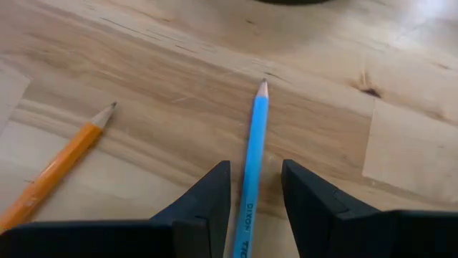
If a flashlight at the blue pencil at pixel (x=257, y=122) were aimed straight at the orange pencil at pixel (x=58, y=168), which way across the photo would its beam point, right or left?
(a) right
(b) left
-> b
Between the claim that the orange pencil at pixel (x=58, y=168) is further left than the blue pencil at pixel (x=257, y=122) and the claim that the blue pencil at pixel (x=257, y=122) is further left than the orange pencil at pixel (x=58, y=168), which is correct, the first claim or the second claim?
(a) the first claim
(b) the second claim
-> a
If you scatter-plot the objects' pixel coordinates on matplotlib's default y-up axes without inverting them, which of the blue pencil at pixel (x=257, y=122) or the orange pencil at pixel (x=58, y=168) is plotted higher?
(a) the blue pencil
(b) the orange pencil
-> b
